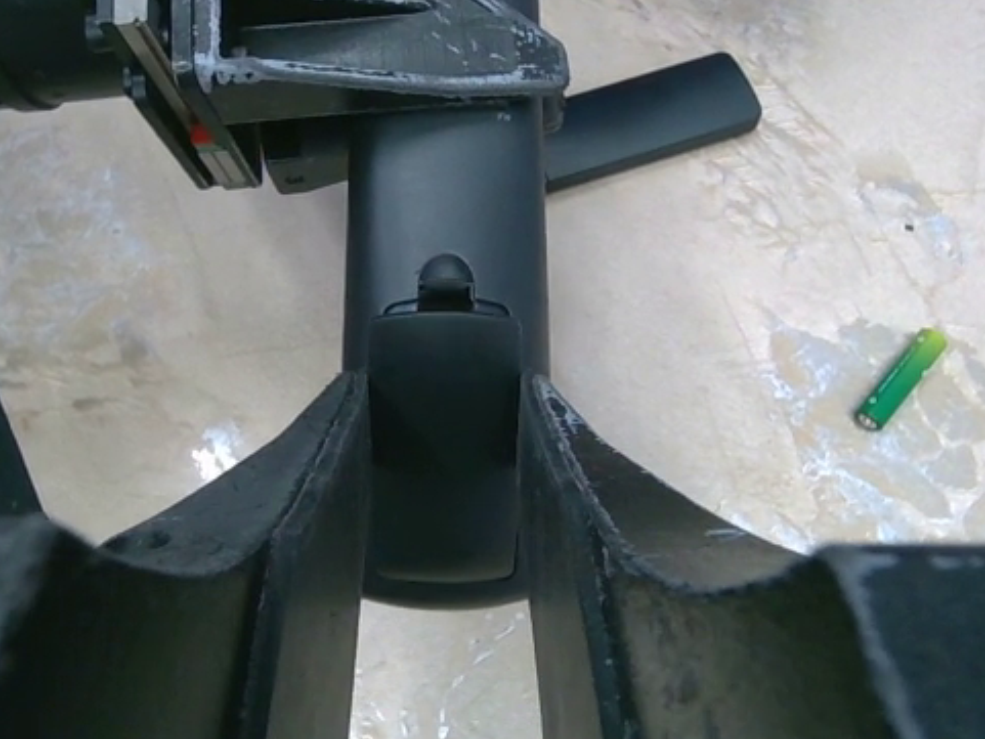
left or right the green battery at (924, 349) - Right.
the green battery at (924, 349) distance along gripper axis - 8.5 centimeters.
